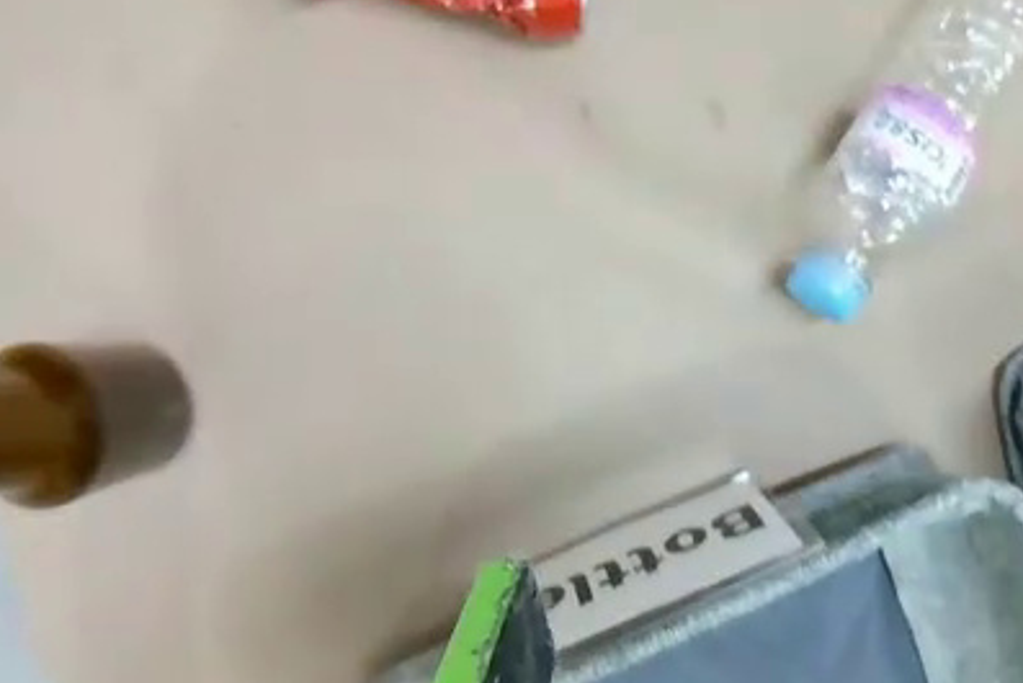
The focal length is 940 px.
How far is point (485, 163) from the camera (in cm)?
38.8
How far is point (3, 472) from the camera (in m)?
0.216
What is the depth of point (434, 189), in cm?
38.5
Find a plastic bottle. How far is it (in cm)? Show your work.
Location: (903, 163)
Endpoints: (853, 123), (966, 180)
Span in pixels = sqrt((966 - 853)**2 + (180 - 123)**2) = 127 px
Physical span ~ 5.3 cm
Depth = focal length * physical span / span in pixels = 940 * 5.3 / 127 = 39.2 cm
